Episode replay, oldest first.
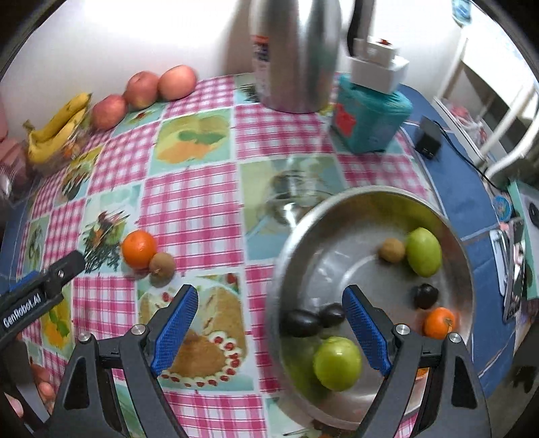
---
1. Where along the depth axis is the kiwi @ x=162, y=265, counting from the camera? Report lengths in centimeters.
16.6
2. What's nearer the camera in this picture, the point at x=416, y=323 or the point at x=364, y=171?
point at x=416, y=323
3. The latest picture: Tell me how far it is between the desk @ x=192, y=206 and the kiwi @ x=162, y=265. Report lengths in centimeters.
7.5
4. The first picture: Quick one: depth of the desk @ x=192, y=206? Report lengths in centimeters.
21.1
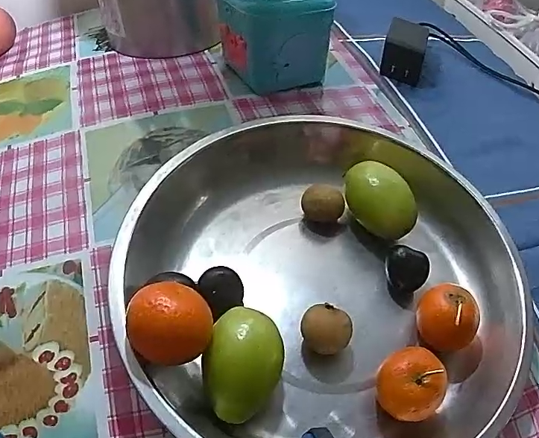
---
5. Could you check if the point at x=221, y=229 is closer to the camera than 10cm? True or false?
false
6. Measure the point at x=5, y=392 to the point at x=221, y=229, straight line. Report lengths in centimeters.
15.9
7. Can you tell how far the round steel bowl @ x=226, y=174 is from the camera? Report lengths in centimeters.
29.0
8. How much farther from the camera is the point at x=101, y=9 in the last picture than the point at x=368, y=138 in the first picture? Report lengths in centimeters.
18.7
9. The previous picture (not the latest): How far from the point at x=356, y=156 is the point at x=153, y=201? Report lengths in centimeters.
25.7
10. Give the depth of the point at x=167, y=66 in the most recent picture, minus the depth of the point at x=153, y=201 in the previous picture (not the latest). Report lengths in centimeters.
18.4
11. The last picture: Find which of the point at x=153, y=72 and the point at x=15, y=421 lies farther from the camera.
point at x=153, y=72
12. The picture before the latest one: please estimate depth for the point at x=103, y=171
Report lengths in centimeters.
23.7
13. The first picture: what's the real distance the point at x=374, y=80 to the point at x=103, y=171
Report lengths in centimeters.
37.9
